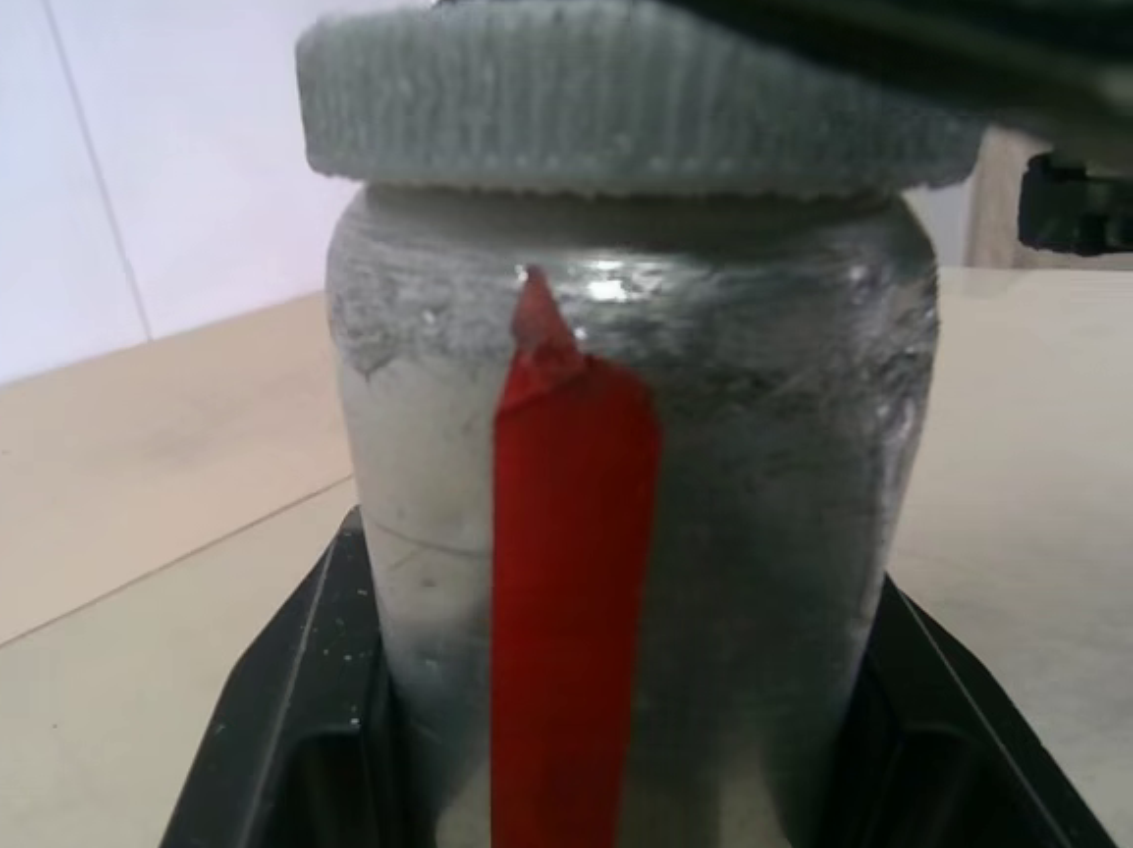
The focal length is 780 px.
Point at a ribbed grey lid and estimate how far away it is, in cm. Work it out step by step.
Position in the image: (597, 93)
Endpoints: (301, 91), (909, 97)
Size in the image = √((909 − 301)² + (97 − 91)²) = 608 px
Physical size ≈ 4.3 cm
Depth = focal length × physical size ÷ size in the image = 780 × 4.3 ÷ 608 = 5.5 cm
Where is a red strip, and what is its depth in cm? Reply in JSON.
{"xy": [576, 426], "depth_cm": 5.7}
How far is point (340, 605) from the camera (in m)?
0.069
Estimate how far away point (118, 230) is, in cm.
58.9
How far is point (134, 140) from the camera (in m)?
0.585
